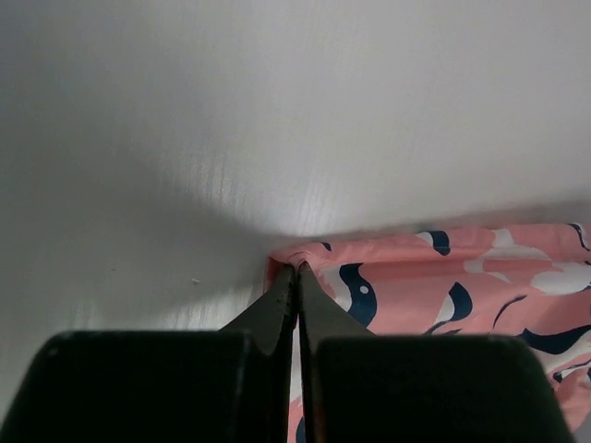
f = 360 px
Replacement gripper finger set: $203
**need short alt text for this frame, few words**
Gripper at edge of patterned pink cloth

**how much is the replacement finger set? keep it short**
$203

**Find the depth of the pink cloth at <434, 278>. (in cm) Round it.**
19

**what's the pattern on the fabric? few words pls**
white and dark blue curvy shapes

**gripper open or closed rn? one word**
Closed

